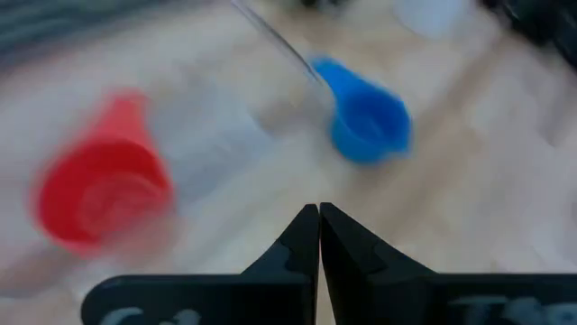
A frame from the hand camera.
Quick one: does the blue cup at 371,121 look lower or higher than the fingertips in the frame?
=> higher
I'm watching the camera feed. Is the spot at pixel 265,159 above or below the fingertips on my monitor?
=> above
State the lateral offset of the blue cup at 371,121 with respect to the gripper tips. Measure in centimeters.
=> 8.4cm right
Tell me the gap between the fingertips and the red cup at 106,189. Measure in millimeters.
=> 220mm
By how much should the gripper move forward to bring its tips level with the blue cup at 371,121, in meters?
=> 0.245m
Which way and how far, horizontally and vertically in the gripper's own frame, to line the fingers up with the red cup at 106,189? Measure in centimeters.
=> 17.0cm left, 4.9cm down
